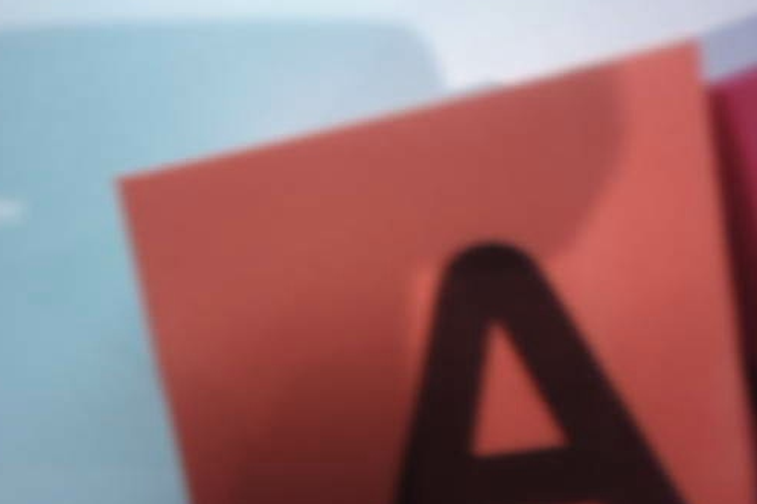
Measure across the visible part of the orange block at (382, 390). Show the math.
Real size ≈ 4.6 cm
Edge pixels: (178, 436), (731, 314)
Size in pixels = √((731 - 178)² + (436 - 314)²) = 566 px
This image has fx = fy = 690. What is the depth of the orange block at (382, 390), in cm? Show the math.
Distance from the camera = focal length · real size / size in pixels = 690 · 4.6 / 566 = 5.6 cm
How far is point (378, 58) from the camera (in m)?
0.107
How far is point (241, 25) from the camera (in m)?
0.110
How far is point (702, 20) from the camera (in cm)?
9.8
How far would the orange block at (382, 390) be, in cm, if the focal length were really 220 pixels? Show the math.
Distance from the camera = focal length · real size / size in pixels = 220 · 4.6 / 566 = 1.8 cm
